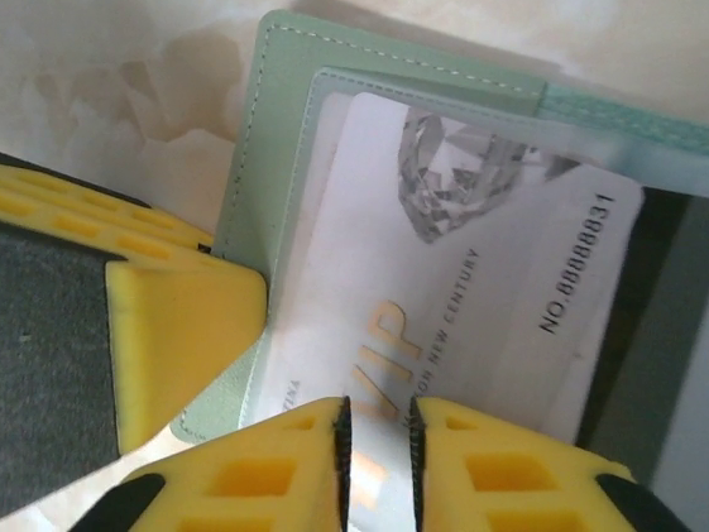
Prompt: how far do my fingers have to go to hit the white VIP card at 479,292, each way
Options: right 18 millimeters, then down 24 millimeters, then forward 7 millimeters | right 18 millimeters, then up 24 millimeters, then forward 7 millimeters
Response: right 18 millimeters, then up 24 millimeters, then forward 7 millimeters

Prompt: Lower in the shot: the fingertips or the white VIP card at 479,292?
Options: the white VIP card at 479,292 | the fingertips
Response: the fingertips

